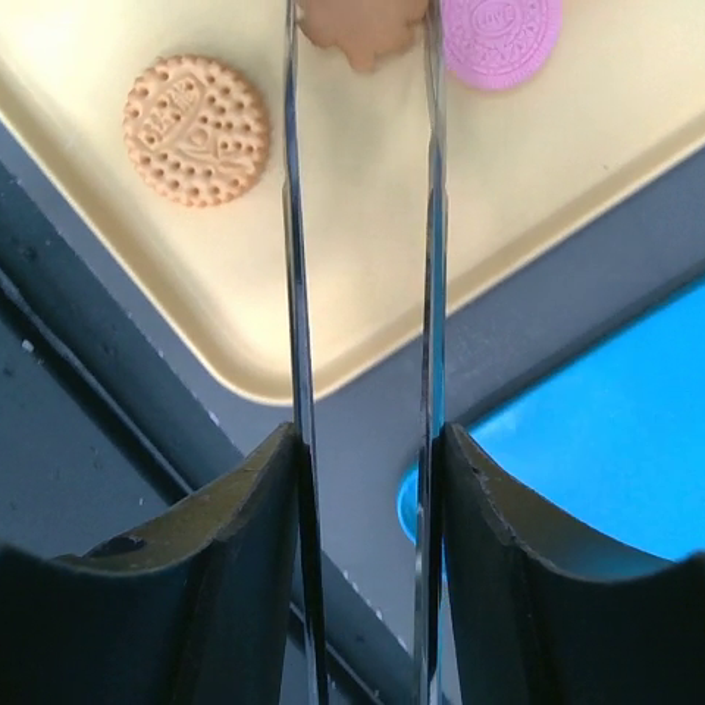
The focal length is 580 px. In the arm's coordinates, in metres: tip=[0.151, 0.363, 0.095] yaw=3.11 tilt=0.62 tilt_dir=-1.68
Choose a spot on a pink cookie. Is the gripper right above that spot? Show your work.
Pink cookie: pixel (498, 40)
Spot straight below the gripper: (363, 359)
Error right in the image ≈ 0.044 m
Error up in the image ≈ 0.112 m
Image right, in the arm's axes = (cos(yaw), sin(yaw)) = (cos(3.11), sin(3.11)) = (-1.000, 0.032)
Image up, in the arm's axes = (-sin(yaw), cos(yaw)) = (-0.032, -1.000)
Move = error right · image right + error up · image up = 0.044 · (-1.000, 0.032) + 0.112 · (-0.032, -1.000) = (-0.048, -0.111) m
Goal = tip + move = (0.151, 0.363) + (-0.048, -0.111) = (0.103, 0.252) m
Length of the move = √((-0.048)² + (-0.111)²) = 0.121 m
Lined up (within 0.02 m)? 0.121 ≥ 0.02, so no
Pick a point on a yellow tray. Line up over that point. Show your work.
Yellow tray: pixel (645, 80)
Spot straight below the gripper: (363, 359)
Error right in the image ≈ 0.100 m
Error up in the image ≈ 0.102 m
Image right, in the arm's axes = (cos(yaw), sin(yaw)) = (cos(3.11), sin(3.11)) = (-1.000, 0.032)
Image up, in the arm's axes = (-sin(yaw), cos(yaw)) = (-0.032, -1.000)
Move = error right · image right + error up · image up = 0.100 · (-1.000, 0.032) + 0.102 · (-0.032, -1.000) = (-0.103, -0.099) m
Goal = tip + move = (0.151, 0.363) + (-0.103, -0.099) = (0.048, 0.264) m
Length of the move = √((-0.103)² + (-0.099)²) = 0.143 m
Lined up already (within 0.02 m)? 0.143 ≥ 0.02, so no
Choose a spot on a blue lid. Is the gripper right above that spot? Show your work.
Blue lid: pixel (698, 432)
Spot straight below the gripper: (363, 359)
Error right in the image ≈ 0.145 m
Error up in the image ≈ -0.035 m
Image right, in the arm's axes = (cos(yaw), sin(yaw)) = (cos(3.11), sin(3.11)) = (-1.000, 0.032)
Image up, in the arm's axes = (-sin(yaw), cos(yaw)) = (-0.032, -1.000)
Move = error right · image right + error up · image up = 0.145 · (-1.000, 0.032) + (-0.035) · (-0.032, -1.000) = (-0.144, 0.040) m
Goal = tip + move = (0.151, 0.363) + (-0.144, 0.040) = (0.007, 0.403) m
Length of the move = √((-0.144)² + 0.040²) = 0.149 m
Lined up (within 0.02 m)? 0.149 ≥ 0.02, so no
